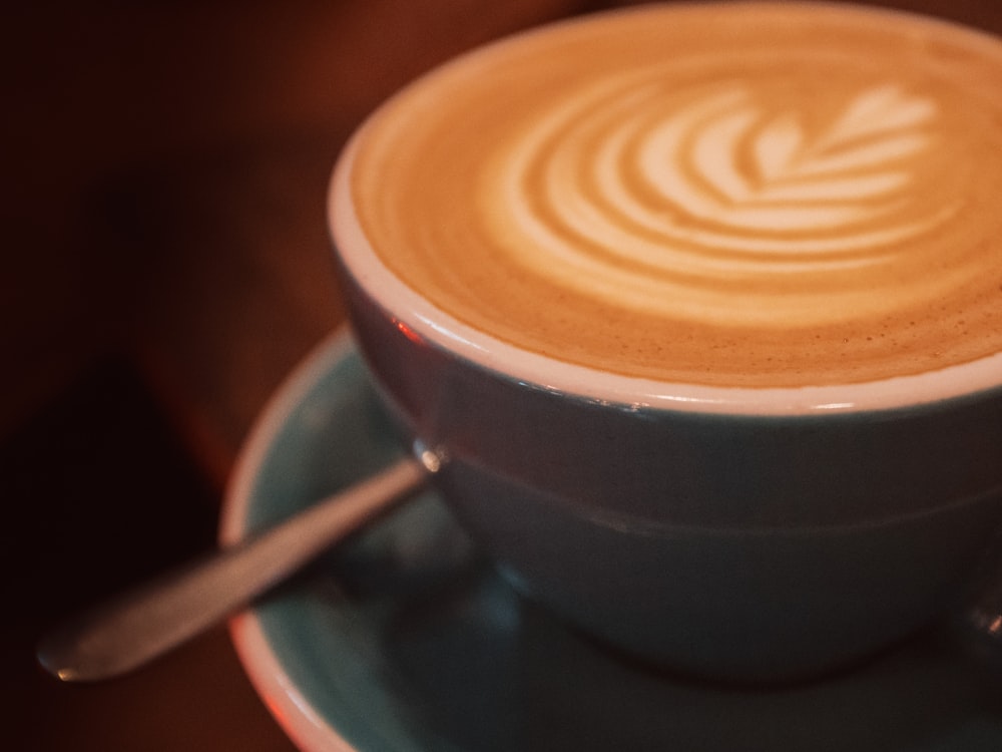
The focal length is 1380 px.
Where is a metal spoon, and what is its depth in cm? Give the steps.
Position in the image: (217, 582)
Endpoints: (46, 669), (440, 461)
Apparent size = sqrt((440 - 46)^2 + (669 - 461)^2) = 446 px
Physical size: about 5.8 cm
Distance from the camera = focal length * physical size / apparent size = 1380 * 5.8 / 446 = 17.9 cm
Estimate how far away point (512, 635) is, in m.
0.185
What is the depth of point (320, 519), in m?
0.192
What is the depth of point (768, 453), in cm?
14.2
